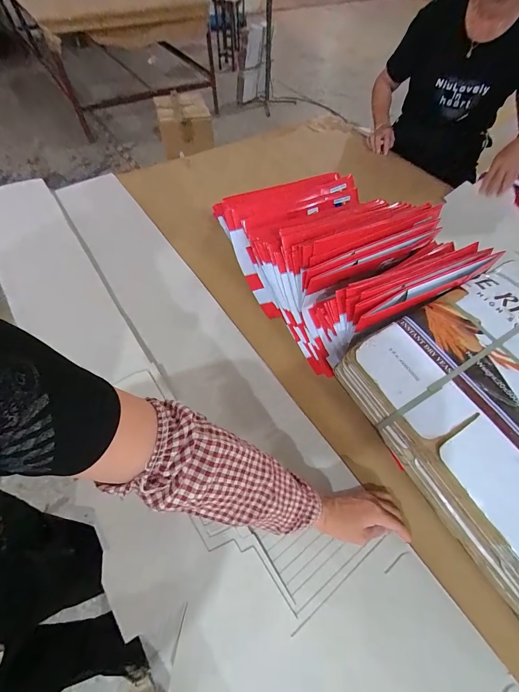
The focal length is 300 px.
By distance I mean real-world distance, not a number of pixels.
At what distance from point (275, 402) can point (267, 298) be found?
10.57 inches

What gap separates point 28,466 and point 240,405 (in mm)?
387

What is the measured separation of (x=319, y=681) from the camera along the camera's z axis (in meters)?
0.381

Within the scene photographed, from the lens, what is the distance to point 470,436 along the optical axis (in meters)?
0.414

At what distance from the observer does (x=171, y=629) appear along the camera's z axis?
15.48 inches

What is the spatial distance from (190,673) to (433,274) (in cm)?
70.0

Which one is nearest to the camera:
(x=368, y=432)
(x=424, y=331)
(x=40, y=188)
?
(x=424, y=331)

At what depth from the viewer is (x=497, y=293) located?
0.547 meters

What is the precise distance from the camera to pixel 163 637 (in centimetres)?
39.1

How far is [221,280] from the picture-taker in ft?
2.764

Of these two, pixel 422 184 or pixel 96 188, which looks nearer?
pixel 96 188

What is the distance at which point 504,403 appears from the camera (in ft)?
1.455

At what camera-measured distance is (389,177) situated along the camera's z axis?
1.222m

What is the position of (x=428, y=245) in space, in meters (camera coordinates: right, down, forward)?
(0.365, -0.216, 0.641)

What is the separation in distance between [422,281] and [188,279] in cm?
51.1

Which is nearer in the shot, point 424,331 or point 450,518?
point 450,518

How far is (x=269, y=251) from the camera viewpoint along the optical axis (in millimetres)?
641

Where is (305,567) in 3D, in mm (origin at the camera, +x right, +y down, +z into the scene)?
(67, 319, 431)

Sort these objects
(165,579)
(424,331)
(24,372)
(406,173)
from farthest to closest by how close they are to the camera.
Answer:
(406,173), (424,331), (165,579), (24,372)

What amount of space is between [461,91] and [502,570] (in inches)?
49.47

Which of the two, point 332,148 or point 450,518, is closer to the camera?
point 450,518

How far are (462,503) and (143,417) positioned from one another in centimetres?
42.1

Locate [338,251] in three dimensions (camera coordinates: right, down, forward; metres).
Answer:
(0.151, -0.180, 0.569)
